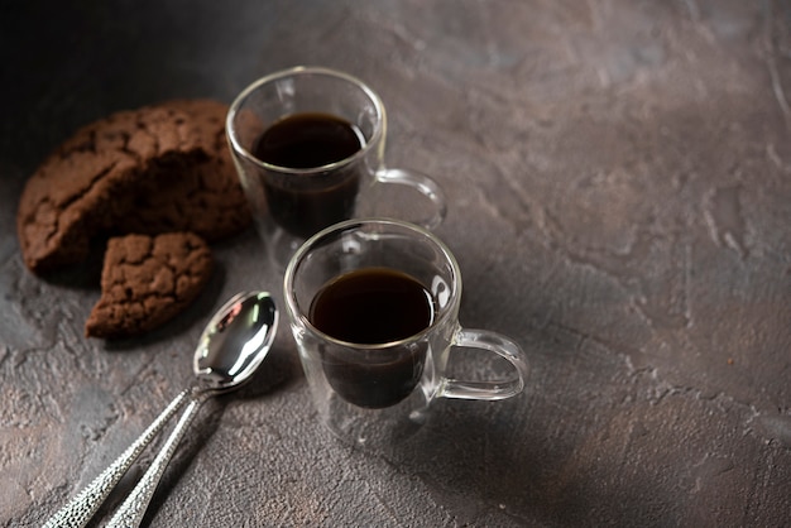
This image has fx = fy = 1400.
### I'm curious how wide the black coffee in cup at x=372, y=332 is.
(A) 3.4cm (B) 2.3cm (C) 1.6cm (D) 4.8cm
D

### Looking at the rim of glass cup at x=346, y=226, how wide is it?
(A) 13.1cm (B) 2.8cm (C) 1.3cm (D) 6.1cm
D

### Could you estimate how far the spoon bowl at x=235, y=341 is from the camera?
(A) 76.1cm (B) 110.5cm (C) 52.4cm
C

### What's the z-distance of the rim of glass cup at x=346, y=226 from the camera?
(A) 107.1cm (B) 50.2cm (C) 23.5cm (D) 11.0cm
B

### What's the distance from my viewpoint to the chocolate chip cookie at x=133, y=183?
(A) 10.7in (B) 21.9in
B

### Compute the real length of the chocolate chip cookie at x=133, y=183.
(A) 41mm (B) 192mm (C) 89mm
C

